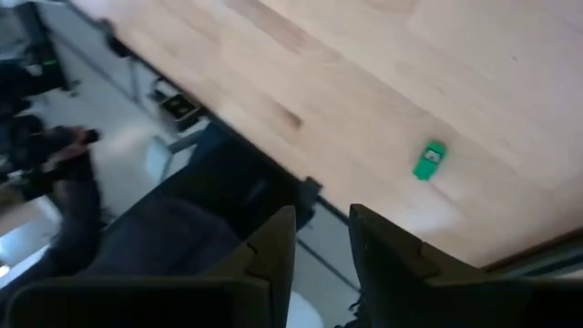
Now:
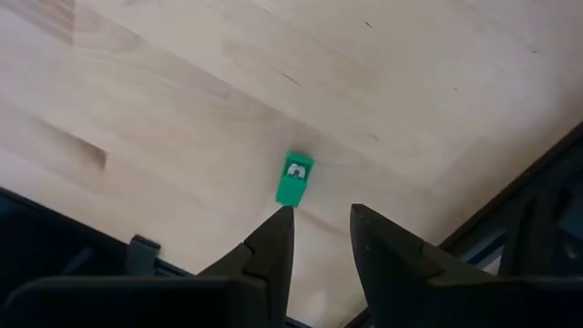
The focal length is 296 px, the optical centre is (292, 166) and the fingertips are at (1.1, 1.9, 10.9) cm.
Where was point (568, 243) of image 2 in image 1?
out of view
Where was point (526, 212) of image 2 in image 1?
out of view
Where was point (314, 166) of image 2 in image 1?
[447, 155]
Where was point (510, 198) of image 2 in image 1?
out of view
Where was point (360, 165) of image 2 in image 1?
[486, 159]
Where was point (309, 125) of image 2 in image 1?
[450, 125]
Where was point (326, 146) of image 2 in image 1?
[460, 141]
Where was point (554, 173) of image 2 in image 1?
out of view
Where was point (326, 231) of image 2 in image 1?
[448, 203]
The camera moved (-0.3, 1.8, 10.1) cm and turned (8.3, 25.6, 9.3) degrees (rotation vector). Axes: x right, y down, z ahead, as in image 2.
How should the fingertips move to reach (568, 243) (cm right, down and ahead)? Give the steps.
Match in image 1: out of view, so can't triangulate
Depth ≈ 14.9 cm
Right of the camera = (x − centre x) × depth ÷ focal length = (568 − 292) × 14.9 ÷ 296 = 13.9 cm
Down from the camera = (y − centre y) × depth ÷ focal length = (243 − 166) × 14.9 ÷ 296 = 3.9 cm
Offset = (right, down, depth) − fingertips = (13.9, 3.9, 14.9) − (1.1, 1.9, 10.9) = (12.8, 2.0, 4.0) cm
Between the fingers? no
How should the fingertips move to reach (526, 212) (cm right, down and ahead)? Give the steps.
Match in image 1: out of view, so can't triangulate
Depth ≈ 16.5 cm
Right of the camera ≈ 13.2 cm
Down from the camera ≈ 2.6 cm
Offset = (right, down, depth) − fingertips = (13.2, 2.6, 16.5) − (1.1, 1.9, 10.9) = (12.1, 0.7, 5.6) cm
Between the fingers? no
